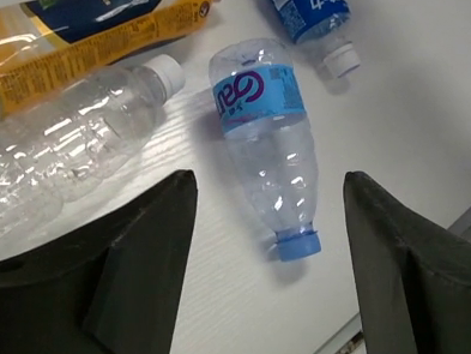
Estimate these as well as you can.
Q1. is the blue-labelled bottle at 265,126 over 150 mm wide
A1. no

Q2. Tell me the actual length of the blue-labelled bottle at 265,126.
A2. That's around 161 mm.

